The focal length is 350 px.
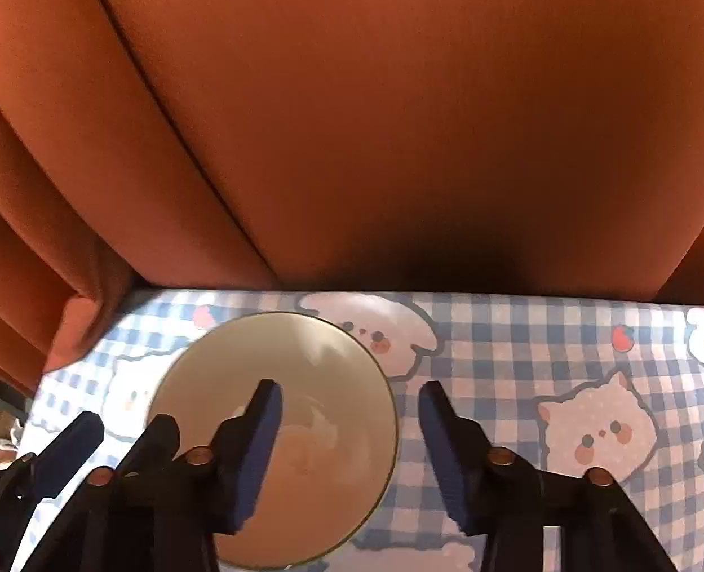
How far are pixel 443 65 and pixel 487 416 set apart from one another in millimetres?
190

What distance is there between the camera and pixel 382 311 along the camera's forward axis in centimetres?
24.4

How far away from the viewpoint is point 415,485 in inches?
6.63

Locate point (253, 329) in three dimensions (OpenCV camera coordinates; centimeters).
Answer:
(-4.9, 2.2, 17.0)

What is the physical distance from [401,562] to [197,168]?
9.82 inches

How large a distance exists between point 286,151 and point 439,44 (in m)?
0.09

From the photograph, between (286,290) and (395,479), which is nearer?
(395,479)

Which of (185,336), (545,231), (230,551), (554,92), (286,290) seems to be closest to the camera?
(230,551)

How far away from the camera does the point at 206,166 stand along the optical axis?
0.18m

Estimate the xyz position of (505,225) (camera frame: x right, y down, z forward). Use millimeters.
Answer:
(95, -38, 199)

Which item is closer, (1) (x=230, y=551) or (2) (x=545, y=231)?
(1) (x=230, y=551)

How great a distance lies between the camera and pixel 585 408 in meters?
0.18

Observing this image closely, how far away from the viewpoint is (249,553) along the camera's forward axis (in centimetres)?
10.1

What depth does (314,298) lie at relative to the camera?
0.26 m

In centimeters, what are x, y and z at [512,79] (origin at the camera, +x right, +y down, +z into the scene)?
(7.1, -9.2, 12.2)

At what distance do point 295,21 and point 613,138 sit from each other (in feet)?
0.53

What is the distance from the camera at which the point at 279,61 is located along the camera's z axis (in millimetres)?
127

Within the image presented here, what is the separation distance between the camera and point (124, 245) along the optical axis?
0.23 metres

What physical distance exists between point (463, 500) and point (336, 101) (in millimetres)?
158

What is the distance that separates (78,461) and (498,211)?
238 millimetres

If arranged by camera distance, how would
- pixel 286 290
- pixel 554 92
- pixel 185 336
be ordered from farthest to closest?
pixel 286 290, pixel 185 336, pixel 554 92

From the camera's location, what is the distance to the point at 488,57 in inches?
4.54
